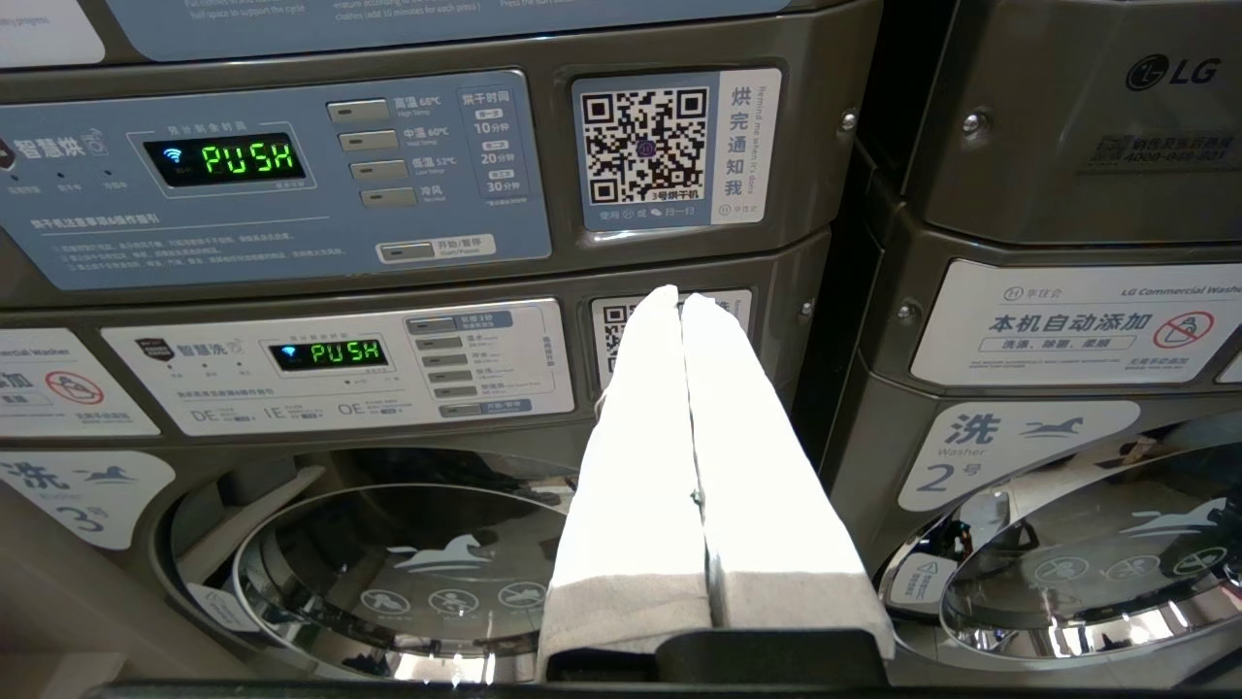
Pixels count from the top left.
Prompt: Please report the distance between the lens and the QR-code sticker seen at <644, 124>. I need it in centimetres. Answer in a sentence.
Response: Measured from the camera, the QR-code sticker seen at <644, 124> is 31.0 cm away.

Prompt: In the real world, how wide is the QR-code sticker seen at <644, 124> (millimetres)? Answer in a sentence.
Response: A gripper closing on the QR-code sticker seen at <644, 124> needs an opening of about 61 mm.

